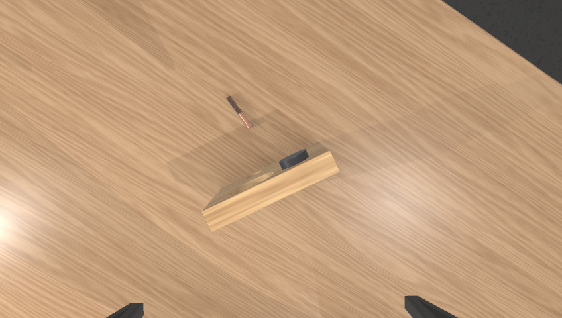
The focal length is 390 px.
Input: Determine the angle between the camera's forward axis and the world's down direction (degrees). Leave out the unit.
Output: 7
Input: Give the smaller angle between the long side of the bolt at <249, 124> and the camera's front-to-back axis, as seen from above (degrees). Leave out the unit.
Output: 41
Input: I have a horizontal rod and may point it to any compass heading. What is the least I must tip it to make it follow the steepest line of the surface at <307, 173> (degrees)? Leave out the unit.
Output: 0
